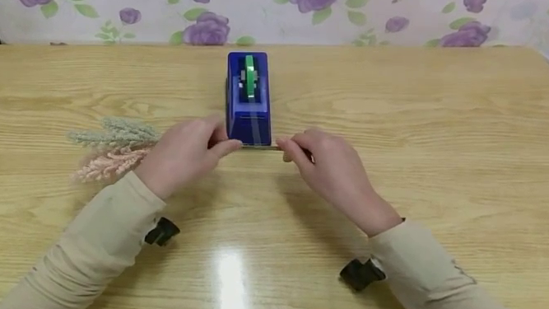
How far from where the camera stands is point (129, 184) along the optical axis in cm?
36.9

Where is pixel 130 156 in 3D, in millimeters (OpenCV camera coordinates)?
(-162, 4, 444)

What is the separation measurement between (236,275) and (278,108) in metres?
0.281

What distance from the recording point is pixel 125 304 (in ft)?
1.415

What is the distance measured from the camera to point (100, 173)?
0.432m

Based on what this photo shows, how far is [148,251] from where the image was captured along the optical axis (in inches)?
18.41

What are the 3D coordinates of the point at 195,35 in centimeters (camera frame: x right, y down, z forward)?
(-13.7, -23.3, 68.3)

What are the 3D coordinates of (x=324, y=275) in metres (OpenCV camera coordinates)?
(0.053, 0.146, 0.485)

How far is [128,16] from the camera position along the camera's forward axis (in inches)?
24.82

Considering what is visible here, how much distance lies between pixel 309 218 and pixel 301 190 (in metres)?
0.042

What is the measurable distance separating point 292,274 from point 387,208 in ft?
0.441

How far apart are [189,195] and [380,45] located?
18.73 inches

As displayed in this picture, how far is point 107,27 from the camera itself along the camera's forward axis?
0.639m

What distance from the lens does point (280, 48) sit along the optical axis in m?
0.718

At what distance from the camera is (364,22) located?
2.338 ft

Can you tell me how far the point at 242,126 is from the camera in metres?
0.520
